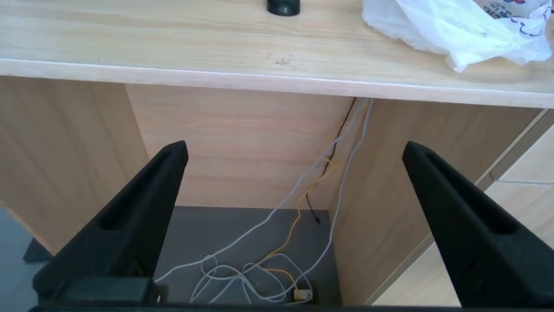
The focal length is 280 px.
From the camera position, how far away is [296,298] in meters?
1.043

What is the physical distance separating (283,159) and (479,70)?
0.745 metres

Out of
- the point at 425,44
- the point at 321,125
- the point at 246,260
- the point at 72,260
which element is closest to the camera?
the point at 72,260

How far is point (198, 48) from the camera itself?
12.79 inches

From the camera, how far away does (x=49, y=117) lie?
0.547 metres

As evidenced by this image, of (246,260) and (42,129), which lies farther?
(246,260)

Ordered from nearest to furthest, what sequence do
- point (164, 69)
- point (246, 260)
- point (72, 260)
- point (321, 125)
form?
point (72, 260) < point (164, 69) < point (321, 125) < point (246, 260)

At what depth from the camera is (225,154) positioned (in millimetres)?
1027

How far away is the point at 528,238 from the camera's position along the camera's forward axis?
8.1 centimetres

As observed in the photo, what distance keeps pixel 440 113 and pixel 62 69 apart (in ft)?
1.946

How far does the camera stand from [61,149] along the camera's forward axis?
0.578 m

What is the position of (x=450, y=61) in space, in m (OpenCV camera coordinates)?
(0.211, -0.122, 0.334)

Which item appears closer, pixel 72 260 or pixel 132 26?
pixel 72 260

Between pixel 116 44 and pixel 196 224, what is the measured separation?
0.950 metres

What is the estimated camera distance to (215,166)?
3.524 feet

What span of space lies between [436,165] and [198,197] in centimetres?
117.0

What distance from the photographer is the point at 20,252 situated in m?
1.012

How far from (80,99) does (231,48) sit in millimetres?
485

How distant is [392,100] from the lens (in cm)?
71.8

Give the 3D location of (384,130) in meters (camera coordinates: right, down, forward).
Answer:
(0.298, -0.089, 0.757)

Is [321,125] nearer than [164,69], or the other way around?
[164,69]

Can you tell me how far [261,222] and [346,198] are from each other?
0.381 m

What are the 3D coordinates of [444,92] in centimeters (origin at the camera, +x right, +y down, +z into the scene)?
(19.6, -8.2, 32.2)
